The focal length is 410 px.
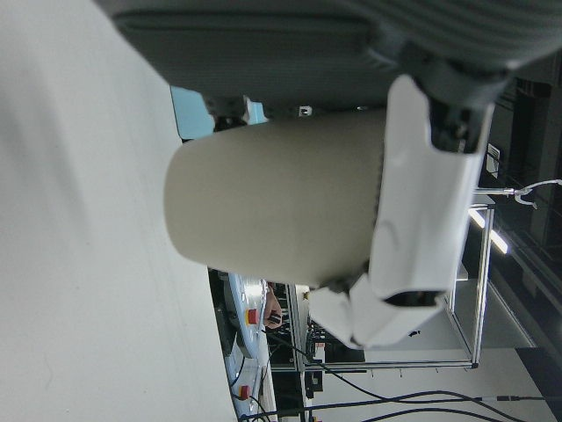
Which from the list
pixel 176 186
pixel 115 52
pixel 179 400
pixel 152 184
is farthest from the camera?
pixel 179 400

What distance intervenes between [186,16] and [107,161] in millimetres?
309

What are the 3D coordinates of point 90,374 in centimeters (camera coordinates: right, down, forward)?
(-14.7, 12.6, 30.9)

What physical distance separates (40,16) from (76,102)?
6.2 cm

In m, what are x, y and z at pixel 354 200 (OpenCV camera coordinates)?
(0.019, -0.002, 0.106)

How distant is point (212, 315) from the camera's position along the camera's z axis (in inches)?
24.28

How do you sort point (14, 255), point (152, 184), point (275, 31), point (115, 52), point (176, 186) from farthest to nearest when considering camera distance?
point (152, 184) > point (115, 52) > point (14, 255) > point (176, 186) > point (275, 31)

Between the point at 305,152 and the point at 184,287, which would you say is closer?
the point at 305,152

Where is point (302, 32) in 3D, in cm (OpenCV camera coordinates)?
(0.4, -3.1, 7.2)

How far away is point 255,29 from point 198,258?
0.274 feet

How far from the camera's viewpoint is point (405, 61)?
0.242ft

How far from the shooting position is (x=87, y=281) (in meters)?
0.31

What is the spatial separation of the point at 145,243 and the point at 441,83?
1.265 feet

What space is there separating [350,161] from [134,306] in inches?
13.10

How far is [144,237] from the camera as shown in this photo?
411 millimetres

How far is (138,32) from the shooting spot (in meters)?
0.08

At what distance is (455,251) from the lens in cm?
8.3

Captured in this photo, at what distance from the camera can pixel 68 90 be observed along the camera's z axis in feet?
1.00

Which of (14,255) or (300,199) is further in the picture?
(14,255)

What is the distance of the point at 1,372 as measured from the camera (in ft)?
0.75

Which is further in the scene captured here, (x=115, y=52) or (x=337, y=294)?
(x=115, y=52)

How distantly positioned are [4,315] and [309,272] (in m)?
0.21

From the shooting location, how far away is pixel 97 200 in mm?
333
